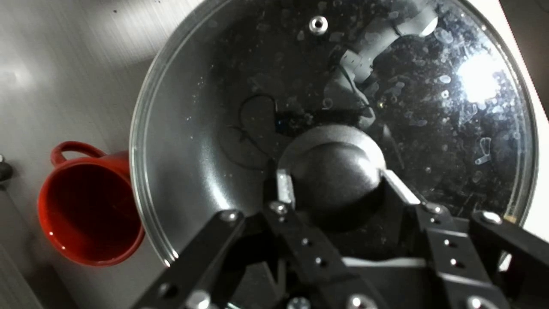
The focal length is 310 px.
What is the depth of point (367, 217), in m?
0.15
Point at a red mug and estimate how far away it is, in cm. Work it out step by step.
Position in the image: (92, 210)
Opposite edges: (73, 141), (99, 266)
Size in pixels = sqrt((99 - 73)^2 + (266 - 141)^2) = 128 px
Real size: about 11.8 cm
Distance = focal length * real size / size in pixels = 310 * 11.8 / 128 = 28.6 cm
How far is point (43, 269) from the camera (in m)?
0.35
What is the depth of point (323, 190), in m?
0.15
